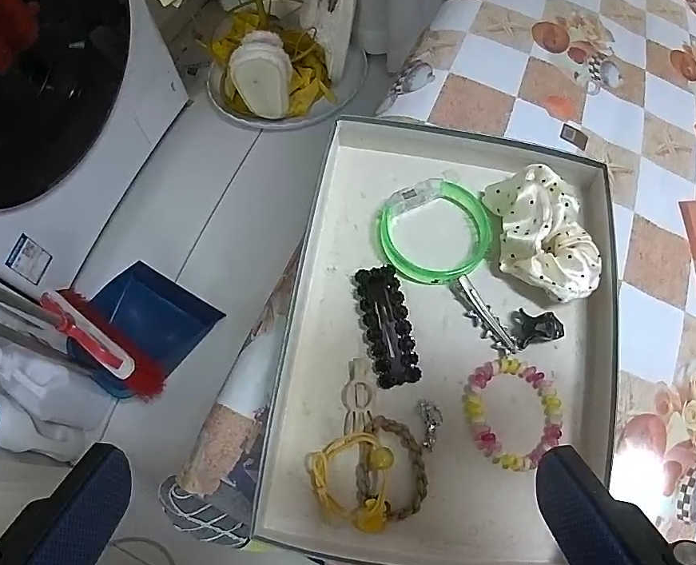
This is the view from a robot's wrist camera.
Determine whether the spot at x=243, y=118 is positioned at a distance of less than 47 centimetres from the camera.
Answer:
No.
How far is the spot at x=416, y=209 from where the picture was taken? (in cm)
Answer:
35.5 centimetres.
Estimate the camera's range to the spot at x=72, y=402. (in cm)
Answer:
75.5 centimetres.
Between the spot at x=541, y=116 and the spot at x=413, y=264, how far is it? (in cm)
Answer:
19.6 centimetres.
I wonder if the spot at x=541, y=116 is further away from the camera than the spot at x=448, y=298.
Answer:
Yes.
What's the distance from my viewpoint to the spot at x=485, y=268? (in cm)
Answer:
33.7 centimetres.
